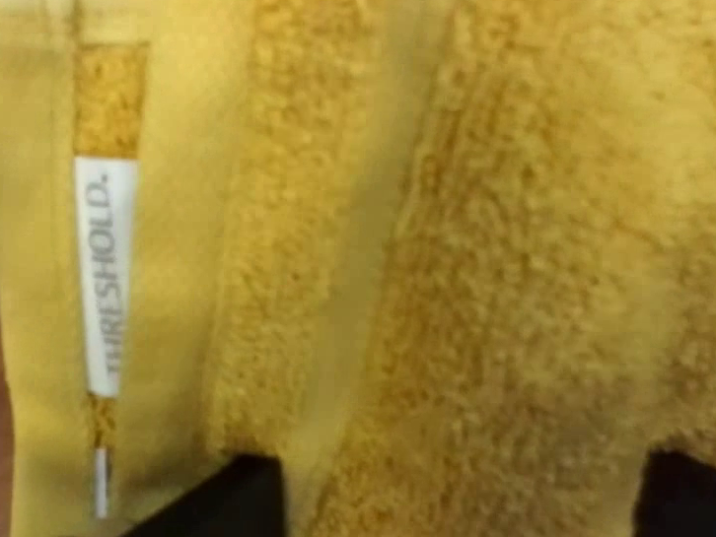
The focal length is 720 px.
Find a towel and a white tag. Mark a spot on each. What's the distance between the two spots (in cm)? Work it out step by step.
Towel: at (533, 239), depth ≈ 12.4 cm
White tag: at (103, 175), depth ≈ 12.7 cm
Offset in the image plane ≈ 7.5 cm
Depth offset = 12.7 - 12.4 = 0.3 cm
Straight-line distance = √(offset in the image plane² + depth offset²) = √(7.5² + 0.3²) = 7.5 cm
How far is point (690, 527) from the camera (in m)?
0.130
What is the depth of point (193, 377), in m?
0.139
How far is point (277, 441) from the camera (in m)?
0.142
